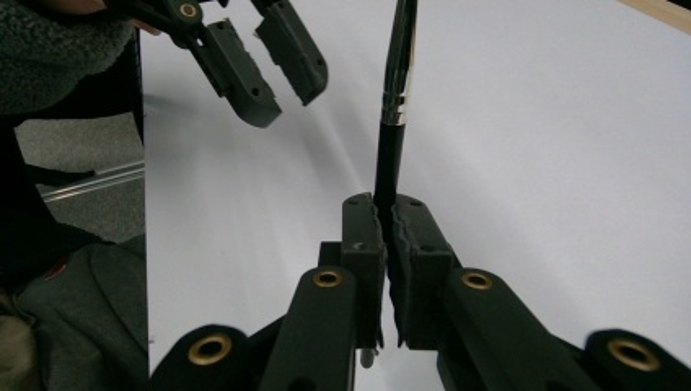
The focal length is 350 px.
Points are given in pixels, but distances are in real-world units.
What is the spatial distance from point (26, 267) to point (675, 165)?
20.20 inches

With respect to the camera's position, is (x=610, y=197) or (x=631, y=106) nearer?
(x=610, y=197)

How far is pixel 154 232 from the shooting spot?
22.5cm

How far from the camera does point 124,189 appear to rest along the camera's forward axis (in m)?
1.040

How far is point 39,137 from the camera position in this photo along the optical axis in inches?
46.89

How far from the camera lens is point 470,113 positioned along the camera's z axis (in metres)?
0.273

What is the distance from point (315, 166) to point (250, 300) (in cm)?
10.1

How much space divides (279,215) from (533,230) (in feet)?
0.503

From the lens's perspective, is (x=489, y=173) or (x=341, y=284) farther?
(x=489, y=173)

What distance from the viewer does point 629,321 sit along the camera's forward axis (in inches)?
6.74

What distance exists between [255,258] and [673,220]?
0.802 feet

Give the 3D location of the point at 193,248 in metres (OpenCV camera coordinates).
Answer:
(-0.092, 0.032, 0.215)

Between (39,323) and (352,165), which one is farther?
(39,323)

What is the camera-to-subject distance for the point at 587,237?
7.91 inches

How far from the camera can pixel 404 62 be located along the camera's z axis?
0.083 metres

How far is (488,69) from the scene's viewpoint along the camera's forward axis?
308 mm

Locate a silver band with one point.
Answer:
[393, 90]

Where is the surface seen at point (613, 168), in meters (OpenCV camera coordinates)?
(0.177, -0.018, 0.230)
